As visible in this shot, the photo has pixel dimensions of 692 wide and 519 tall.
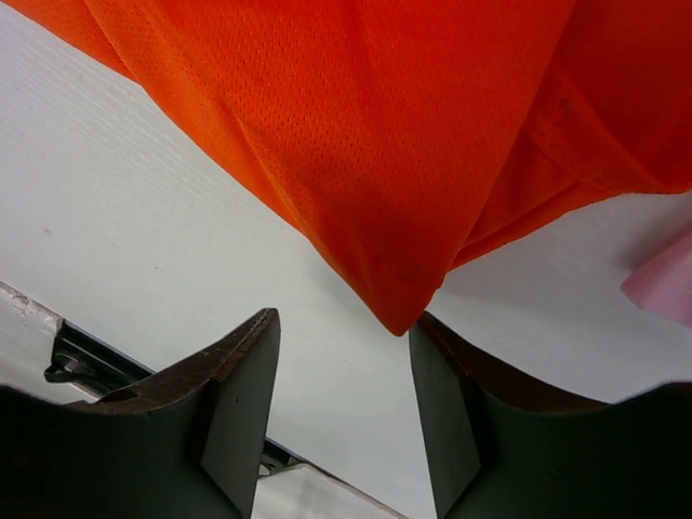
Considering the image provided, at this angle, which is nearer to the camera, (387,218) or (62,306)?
(387,218)

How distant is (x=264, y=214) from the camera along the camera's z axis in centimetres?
16.4

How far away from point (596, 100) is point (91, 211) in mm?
201

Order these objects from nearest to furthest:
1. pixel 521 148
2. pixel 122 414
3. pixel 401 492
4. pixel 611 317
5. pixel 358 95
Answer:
1. pixel 122 414
2. pixel 358 95
3. pixel 521 148
4. pixel 611 317
5. pixel 401 492

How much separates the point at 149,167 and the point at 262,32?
100mm

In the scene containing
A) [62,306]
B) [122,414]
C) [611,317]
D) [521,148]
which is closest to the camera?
[122,414]

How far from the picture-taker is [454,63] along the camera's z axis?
86 mm

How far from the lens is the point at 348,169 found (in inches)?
3.66

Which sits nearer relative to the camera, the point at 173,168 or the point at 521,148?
the point at 521,148

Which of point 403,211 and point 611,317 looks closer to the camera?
point 403,211

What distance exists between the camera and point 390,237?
3.97 inches

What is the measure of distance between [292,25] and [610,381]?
0.575ft

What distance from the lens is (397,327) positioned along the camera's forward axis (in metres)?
0.120

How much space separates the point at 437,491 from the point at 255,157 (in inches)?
3.77

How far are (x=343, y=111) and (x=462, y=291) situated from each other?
0.313 feet

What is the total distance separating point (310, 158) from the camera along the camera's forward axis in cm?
9.3

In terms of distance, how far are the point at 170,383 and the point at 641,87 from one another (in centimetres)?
12.1

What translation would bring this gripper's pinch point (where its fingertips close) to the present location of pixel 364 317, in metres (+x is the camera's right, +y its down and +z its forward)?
(0.010, 0.006, 0.040)

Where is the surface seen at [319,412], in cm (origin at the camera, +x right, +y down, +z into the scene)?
(-1.4, 9.7, 26.6)

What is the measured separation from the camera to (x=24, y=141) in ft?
0.577

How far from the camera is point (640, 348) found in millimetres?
154

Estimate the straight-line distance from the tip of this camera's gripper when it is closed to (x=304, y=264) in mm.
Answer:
37

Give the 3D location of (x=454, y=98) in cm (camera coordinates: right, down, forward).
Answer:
(2.3, -3.3, 8.8)

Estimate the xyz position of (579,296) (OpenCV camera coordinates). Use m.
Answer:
(0.082, 0.014, 0.147)

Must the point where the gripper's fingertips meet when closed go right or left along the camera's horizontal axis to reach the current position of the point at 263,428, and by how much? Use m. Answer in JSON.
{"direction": "left", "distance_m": 0.023}

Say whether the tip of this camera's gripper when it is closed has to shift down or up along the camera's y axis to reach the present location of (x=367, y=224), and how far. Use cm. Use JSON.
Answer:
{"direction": "up", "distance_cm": 2.9}

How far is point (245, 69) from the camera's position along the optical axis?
0.290ft
